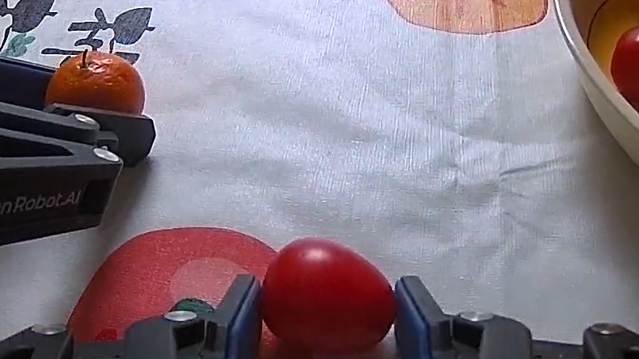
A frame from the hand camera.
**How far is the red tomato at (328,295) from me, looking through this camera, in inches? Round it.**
Approx. 5in.

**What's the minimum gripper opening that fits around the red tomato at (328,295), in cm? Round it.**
Approx. 3cm.

